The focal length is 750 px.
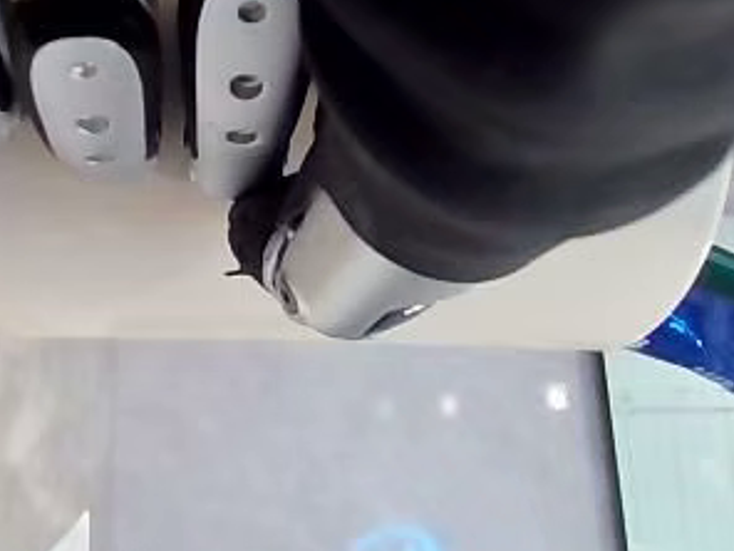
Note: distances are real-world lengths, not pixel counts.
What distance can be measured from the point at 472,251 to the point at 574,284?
0.247ft

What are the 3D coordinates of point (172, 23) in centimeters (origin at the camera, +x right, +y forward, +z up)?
(-3.5, 12.7, 4.5)

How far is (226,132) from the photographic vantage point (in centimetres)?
10.8

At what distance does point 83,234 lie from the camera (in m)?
0.12

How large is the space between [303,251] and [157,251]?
0.134ft

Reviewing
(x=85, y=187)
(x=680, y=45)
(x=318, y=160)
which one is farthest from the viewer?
(x=85, y=187)

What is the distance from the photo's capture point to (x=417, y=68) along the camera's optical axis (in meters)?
0.06

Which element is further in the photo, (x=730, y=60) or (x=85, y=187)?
(x=85, y=187)

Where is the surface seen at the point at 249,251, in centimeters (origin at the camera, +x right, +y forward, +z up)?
(-1.9, 11.7, 0.4)

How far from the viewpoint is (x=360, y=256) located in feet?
0.27

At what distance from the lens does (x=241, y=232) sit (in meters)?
0.12

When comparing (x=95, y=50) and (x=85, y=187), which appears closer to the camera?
(x=95, y=50)

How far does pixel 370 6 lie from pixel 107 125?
64mm

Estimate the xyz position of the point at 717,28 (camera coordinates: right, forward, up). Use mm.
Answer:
(20, 48, 15)

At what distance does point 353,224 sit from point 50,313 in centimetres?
7.3

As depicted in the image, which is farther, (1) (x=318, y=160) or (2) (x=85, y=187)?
(2) (x=85, y=187)

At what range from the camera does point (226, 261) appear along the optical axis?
0.13 m

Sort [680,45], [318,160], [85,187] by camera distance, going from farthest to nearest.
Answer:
[85,187]
[318,160]
[680,45]

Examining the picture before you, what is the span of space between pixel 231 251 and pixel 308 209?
4.0 centimetres

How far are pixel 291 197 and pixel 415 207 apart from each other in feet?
0.12

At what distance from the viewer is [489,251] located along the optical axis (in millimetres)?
70

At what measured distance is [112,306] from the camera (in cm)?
12.6

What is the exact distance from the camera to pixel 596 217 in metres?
0.07
